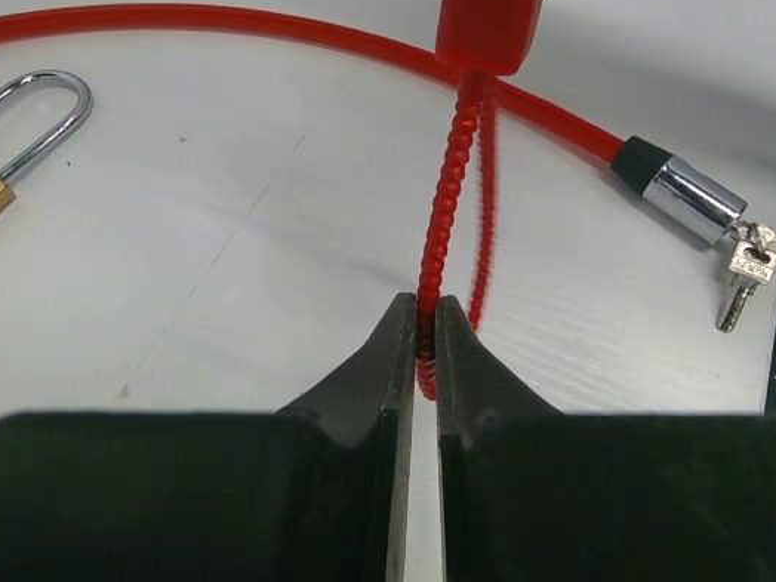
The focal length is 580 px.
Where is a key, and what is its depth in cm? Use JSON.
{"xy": [758, 252], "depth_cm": 24.7}
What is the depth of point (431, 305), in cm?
13.5
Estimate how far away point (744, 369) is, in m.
0.24
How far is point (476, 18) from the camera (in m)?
0.10
